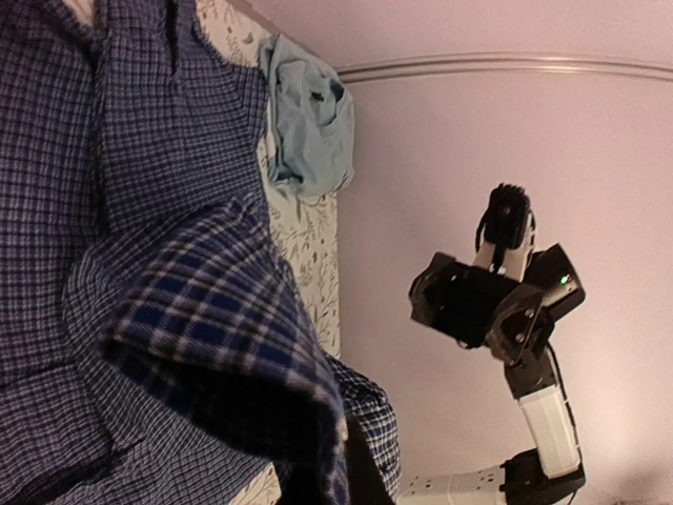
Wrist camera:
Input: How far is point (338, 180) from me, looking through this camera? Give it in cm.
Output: ~58.5 cm
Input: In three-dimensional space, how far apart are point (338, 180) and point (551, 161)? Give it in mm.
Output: ~397 mm
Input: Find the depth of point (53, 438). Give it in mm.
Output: ~156 mm
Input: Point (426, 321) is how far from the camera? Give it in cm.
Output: ~29.5 cm
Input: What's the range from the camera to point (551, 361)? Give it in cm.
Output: ~34.2 cm
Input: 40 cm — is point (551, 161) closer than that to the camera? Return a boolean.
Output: False
